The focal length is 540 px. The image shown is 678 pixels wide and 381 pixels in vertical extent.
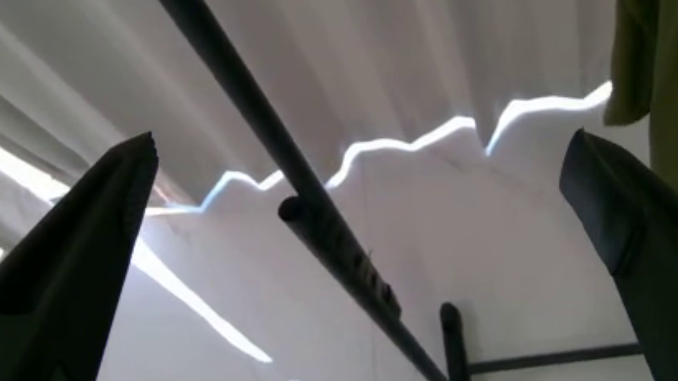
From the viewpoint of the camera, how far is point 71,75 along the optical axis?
1126mm

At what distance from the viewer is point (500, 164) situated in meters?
1.267

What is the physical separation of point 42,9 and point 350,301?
0.886 m

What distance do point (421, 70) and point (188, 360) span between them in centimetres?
86.8

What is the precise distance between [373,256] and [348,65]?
441 mm

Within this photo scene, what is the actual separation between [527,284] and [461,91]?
44.3cm

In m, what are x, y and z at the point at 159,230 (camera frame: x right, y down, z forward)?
(-0.518, 0.114, 1.525)

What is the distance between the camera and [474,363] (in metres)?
1.055

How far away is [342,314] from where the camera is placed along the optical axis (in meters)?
1.211

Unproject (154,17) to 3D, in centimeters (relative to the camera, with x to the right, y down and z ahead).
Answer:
(-36.8, -34.5, 103.4)

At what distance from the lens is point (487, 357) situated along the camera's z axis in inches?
41.55

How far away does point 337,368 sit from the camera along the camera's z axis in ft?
3.772

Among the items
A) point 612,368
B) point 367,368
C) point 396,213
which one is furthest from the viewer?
point 396,213

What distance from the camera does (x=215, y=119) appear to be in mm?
1286

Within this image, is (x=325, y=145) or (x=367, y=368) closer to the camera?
(x=367, y=368)

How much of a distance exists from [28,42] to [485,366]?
111.0 cm

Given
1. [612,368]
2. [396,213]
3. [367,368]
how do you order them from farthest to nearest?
[396,213] > [367,368] > [612,368]

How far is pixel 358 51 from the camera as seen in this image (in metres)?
1.149

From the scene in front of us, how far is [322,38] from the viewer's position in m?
1.123

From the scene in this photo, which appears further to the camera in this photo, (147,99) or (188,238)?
(188,238)

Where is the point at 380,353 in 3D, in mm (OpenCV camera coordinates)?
(85, 340, 1136)

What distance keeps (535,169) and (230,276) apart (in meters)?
0.780
